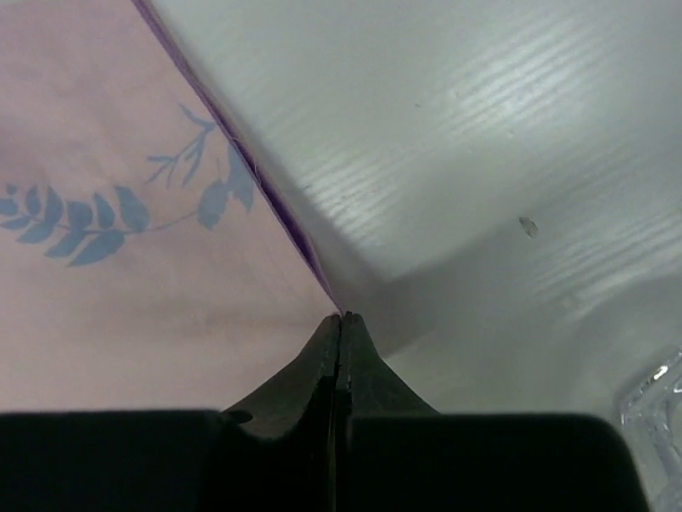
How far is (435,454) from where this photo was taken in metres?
0.032

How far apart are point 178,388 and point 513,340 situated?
12.4 cm

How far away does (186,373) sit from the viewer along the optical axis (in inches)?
7.15

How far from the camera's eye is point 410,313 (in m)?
0.156

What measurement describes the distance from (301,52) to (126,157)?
0.073 meters

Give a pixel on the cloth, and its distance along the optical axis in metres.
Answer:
[117,261], 0.179 metres

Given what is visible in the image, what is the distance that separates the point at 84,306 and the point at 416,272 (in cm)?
12.9

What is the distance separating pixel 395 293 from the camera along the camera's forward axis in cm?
15.7

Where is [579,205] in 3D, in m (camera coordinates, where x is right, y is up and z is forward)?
(0.069, 0.015, 0.136)

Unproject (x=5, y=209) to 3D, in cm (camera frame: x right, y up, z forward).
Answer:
(-12.8, 1.8, 18.8)

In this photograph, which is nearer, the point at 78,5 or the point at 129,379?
the point at 78,5

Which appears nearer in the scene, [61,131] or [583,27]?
[583,27]

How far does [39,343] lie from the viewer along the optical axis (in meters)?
0.198

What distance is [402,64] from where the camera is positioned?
0.142 m

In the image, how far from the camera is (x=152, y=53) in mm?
163

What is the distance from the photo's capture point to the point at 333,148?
15.3 centimetres

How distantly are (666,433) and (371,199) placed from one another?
117 millimetres

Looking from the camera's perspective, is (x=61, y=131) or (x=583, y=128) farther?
(x=61, y=131)
